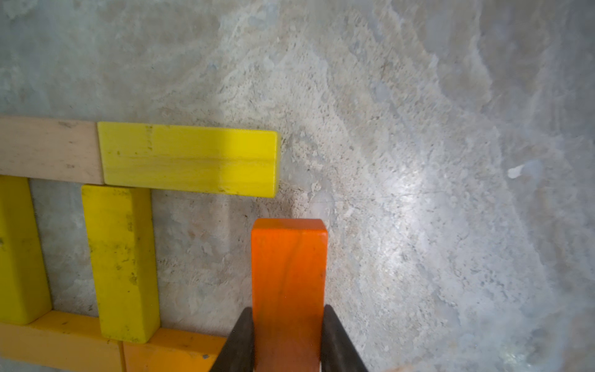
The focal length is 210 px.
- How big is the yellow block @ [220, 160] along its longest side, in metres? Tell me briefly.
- Tip to tip, the yellow block @ [220, 160] measures about 0.087 meters.
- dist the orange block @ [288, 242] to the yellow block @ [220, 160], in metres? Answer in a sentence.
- Taking depth into account, the orange block @ [288, 242] and the yellow block @ [220, 160] are 0.050 meters apart.
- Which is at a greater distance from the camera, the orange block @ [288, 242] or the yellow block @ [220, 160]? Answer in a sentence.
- In terms of distance to the camera, between the orange block @ [288, 242] and the yellow block @ [220, 160] the larger belongs to the yellow block.
